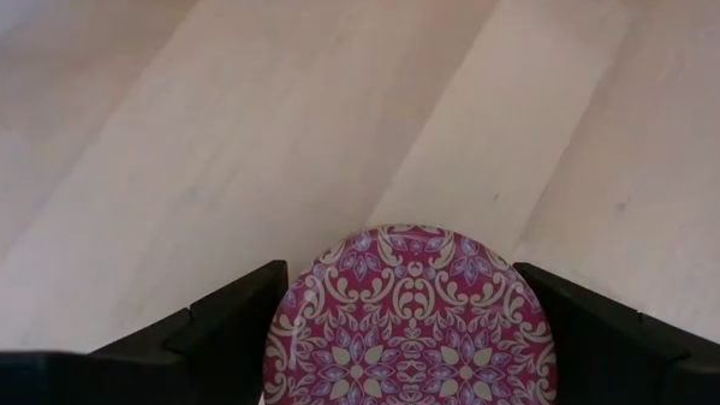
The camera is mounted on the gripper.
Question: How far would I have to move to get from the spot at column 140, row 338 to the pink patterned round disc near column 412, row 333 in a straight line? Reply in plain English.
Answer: Approximately 0.049 metres.

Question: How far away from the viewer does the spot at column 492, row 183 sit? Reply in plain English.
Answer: 0.133 metres, roughly.

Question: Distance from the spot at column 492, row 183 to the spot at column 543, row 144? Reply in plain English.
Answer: About 0.024 metres.

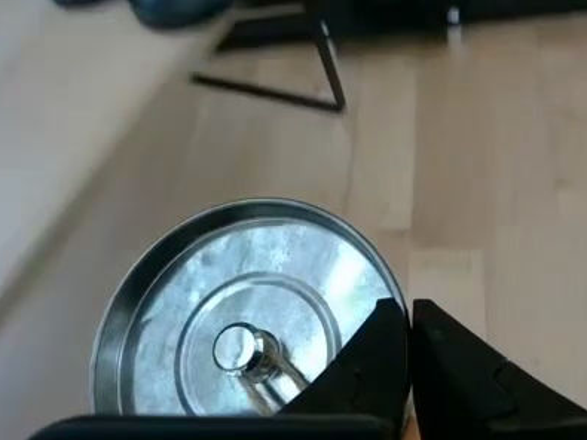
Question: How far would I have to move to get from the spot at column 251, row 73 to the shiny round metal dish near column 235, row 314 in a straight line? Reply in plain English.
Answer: Approximately 0.343 metres.

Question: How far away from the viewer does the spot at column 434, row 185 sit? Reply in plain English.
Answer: 0.324 metres, roughly.

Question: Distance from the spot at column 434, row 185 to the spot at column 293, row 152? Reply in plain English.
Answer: About 0.114 metres.

